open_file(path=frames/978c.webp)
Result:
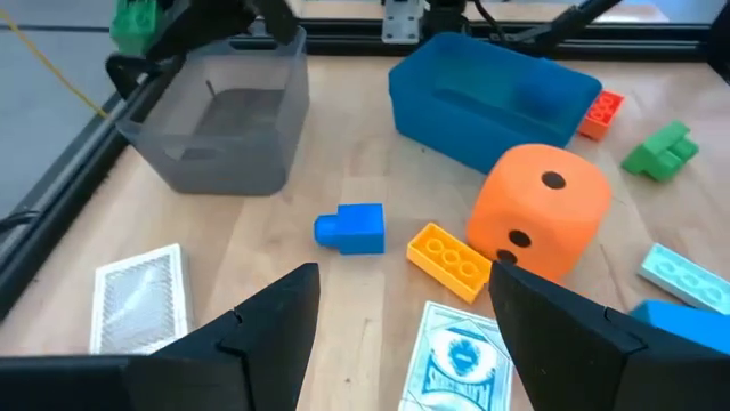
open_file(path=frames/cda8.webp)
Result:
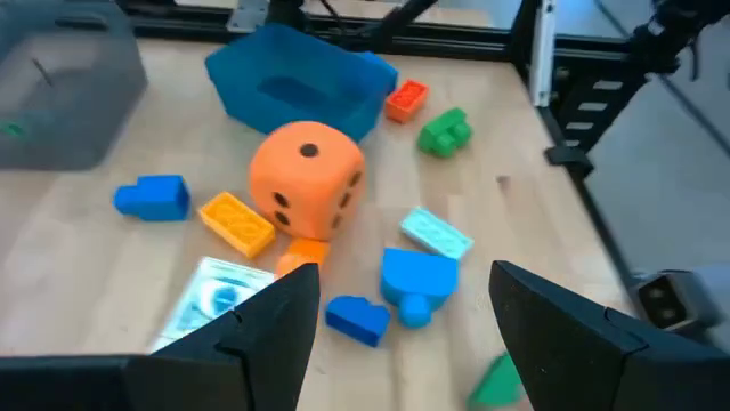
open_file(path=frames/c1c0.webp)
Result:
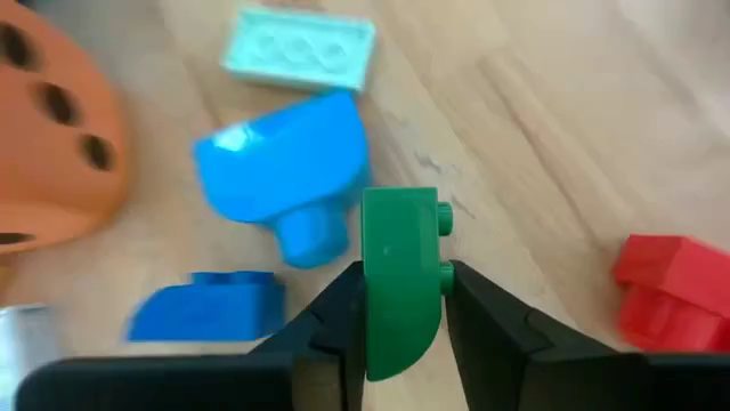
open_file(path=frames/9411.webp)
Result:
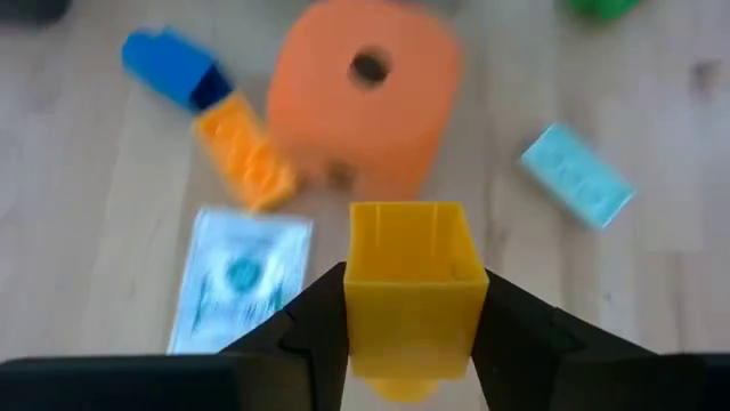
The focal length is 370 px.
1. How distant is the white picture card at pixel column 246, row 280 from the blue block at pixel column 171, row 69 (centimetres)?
12.7 centimeters
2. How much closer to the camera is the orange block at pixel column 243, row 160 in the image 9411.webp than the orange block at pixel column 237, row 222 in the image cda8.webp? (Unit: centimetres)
12.3 centimeters
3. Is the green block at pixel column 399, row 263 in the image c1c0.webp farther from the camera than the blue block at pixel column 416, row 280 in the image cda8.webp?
No
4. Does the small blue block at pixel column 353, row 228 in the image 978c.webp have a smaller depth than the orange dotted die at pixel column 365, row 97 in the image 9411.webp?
No
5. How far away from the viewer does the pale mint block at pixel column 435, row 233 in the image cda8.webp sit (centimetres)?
35.8 centimeters
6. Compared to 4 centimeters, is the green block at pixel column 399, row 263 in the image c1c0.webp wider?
No
